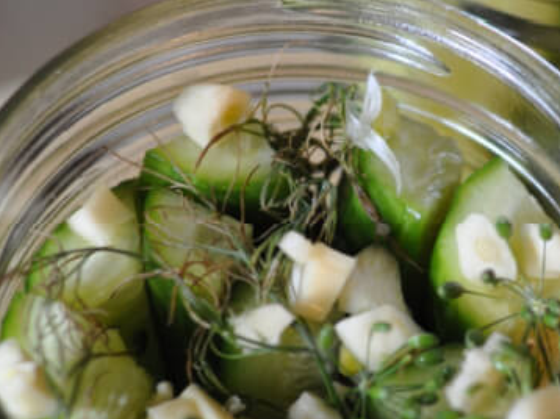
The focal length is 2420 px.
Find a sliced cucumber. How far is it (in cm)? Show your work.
Position in the image: (448, 260)
Edges: (460, 336), (499, 160)
Apparent size = √((499 − 460)² + (336 − 160)²) = 180 px
Actual size ≈ 2.2 cm
Depth = focal length × actual size / apparent size = 2420 × 2.2 / 180 = 29.6 cm
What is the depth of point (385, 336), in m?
0.282
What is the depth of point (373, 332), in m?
0.280
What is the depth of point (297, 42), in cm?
30.7
